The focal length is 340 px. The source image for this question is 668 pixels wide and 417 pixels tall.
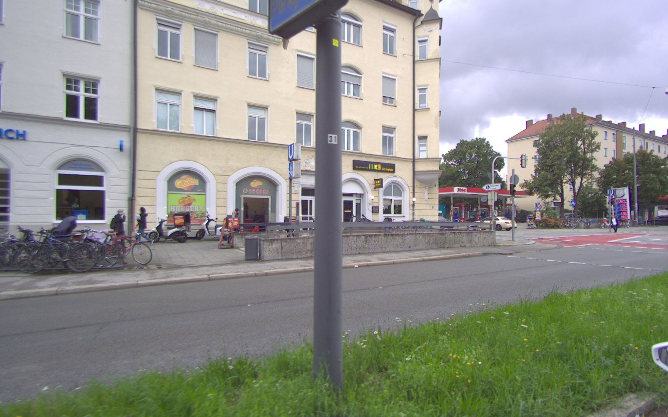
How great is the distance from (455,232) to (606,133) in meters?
63.5

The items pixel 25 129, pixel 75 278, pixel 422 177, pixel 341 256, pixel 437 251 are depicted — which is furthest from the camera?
pixel 422 177

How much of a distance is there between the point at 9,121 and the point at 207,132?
7.80 m

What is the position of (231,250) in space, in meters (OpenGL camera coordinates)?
(-3.95, -1.43, -12.93)

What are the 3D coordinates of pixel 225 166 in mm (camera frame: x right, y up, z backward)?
(-6025, 2292, -18534)

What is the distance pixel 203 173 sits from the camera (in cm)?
1800

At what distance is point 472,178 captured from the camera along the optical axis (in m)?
76.3

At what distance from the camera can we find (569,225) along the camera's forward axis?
35.0m

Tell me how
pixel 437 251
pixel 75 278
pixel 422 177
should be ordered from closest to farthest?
pixel 75 278, pixel 437 251, pixel 422 177

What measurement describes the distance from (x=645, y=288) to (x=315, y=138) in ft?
16.6

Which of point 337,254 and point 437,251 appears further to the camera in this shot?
point 437,251

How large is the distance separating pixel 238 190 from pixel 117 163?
19.2ft

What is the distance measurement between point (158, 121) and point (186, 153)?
1985mm

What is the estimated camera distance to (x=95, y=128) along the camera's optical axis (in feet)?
51.4

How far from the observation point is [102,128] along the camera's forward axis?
51.9 feet

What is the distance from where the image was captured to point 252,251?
10953 mm

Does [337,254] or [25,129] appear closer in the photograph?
[337,254]

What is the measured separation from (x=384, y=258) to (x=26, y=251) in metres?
9.98

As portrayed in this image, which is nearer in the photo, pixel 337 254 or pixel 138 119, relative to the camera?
pixel 337 254

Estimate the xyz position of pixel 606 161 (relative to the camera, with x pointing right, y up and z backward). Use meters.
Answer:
(39.75, 7.06, -50.43)

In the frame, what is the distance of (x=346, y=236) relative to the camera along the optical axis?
41.4ft

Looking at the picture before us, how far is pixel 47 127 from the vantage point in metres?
14.9

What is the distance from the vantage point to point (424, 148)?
25.1 metres
